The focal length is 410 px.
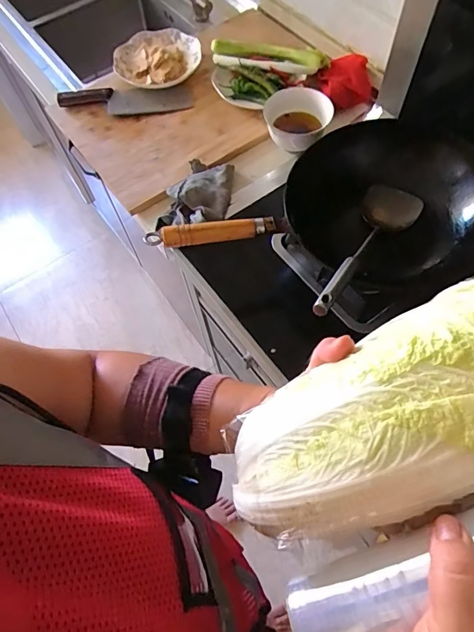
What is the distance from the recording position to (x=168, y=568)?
0.872 feet

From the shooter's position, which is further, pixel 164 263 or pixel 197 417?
pixel 164 263

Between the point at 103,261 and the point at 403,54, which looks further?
the point at 103,261

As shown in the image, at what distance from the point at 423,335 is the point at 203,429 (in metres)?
0.201

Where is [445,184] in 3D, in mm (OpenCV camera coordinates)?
(341, -214, 671)

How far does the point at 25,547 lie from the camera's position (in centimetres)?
20.7

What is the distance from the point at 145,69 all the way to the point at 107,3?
525mm

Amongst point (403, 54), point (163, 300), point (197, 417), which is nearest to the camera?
point (197, 417)

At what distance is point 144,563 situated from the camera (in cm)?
25.3

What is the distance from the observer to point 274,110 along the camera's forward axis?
2.706 ft

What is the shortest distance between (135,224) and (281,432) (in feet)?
5.198

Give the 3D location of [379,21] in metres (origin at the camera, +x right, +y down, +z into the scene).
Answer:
(0.311, -0.640, 0.893)

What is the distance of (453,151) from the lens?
2.145ft

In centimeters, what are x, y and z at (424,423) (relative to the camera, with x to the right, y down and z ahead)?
(10.9, 6.3, 24.0)

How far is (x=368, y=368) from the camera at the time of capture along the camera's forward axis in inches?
10.52

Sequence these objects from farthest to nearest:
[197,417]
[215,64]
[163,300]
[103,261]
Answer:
[103,261], [163,300], [215,64], [197,417]

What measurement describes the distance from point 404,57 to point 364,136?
0.768 ft

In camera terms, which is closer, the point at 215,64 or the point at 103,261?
the point at 215,64

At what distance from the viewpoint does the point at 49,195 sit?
188.6 cm

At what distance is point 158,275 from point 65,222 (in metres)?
0.479

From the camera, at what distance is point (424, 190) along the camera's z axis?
69.1 centimetres

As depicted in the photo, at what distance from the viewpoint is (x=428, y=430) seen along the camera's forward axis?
0.783 ft

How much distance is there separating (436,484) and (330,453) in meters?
0.063
